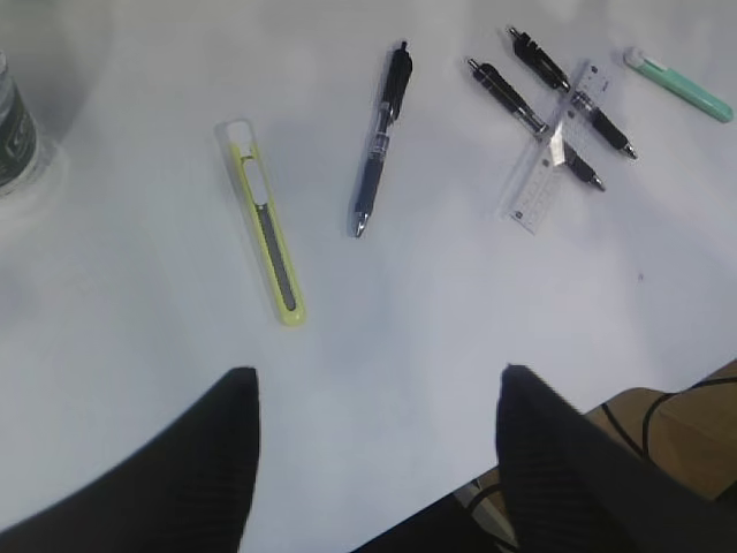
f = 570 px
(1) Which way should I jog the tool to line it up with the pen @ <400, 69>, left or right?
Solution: right
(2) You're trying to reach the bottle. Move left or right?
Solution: left
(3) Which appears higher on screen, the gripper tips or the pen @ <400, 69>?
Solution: the pen @ <400, 69>
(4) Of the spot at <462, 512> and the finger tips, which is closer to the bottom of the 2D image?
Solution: the spot at <462, 512>
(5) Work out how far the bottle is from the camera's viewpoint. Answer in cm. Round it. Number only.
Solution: 26
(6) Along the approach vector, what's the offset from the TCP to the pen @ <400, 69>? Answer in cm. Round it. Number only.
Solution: 31
